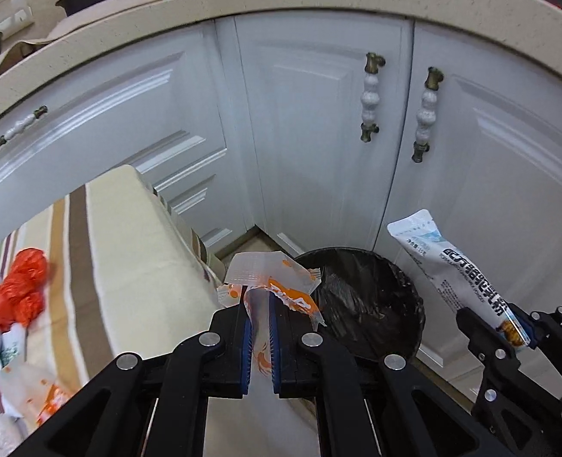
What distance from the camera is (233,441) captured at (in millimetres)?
111

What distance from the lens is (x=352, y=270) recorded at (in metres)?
0.483

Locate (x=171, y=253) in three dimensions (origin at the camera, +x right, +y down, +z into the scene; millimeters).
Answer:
(-91, 21, 208)

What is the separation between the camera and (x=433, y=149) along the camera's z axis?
0.281 meters

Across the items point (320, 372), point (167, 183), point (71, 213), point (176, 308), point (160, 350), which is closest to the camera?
point (320, 372)

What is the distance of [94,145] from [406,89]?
51.9 cm

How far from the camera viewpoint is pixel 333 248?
48.2cm

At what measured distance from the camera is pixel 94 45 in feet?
0.902

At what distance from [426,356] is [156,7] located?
90.1 centimetres

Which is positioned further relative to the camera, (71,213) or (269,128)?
(269,128)

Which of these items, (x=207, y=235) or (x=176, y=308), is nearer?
(x=176, y=308)

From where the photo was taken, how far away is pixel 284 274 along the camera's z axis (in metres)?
0.112

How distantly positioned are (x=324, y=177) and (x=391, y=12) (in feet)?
1.041

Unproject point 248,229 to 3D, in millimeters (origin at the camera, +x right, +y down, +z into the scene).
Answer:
(-106, 3, 874)

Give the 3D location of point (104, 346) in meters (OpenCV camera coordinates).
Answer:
(-0.127, 0.088, 0.148)

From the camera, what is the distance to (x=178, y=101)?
47.3 cm

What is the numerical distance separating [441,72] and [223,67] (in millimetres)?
449

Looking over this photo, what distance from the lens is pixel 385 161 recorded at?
349mm

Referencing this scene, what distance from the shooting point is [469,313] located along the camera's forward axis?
0.426ft

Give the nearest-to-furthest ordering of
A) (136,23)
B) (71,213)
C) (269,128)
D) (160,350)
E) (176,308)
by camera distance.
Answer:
(160,350), (176,308), (71,213), (136,23), (269,128)

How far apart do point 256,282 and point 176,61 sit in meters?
0.505

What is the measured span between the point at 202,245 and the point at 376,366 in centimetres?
46.4

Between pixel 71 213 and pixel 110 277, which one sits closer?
pixel 110 277
